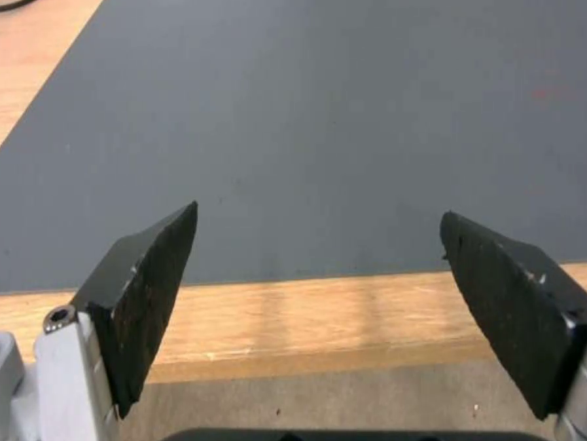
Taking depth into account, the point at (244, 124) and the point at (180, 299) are 12.4 cm apart.
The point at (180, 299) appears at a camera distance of 18.7 cm.
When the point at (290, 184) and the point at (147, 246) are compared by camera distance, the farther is the point at (290, 184).
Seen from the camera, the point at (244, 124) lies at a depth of 26.4 cm.
